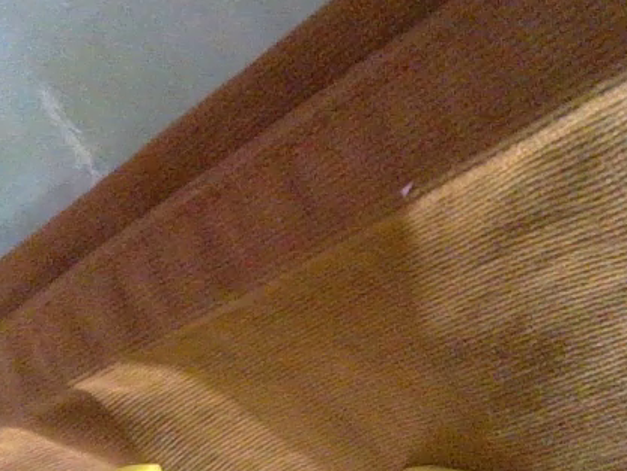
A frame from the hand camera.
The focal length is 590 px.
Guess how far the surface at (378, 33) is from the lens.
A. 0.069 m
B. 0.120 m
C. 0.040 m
A.

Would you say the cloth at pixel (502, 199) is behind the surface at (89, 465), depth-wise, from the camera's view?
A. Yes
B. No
B.

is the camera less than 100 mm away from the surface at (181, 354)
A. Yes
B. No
A.

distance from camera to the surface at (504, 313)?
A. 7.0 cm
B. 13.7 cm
A.

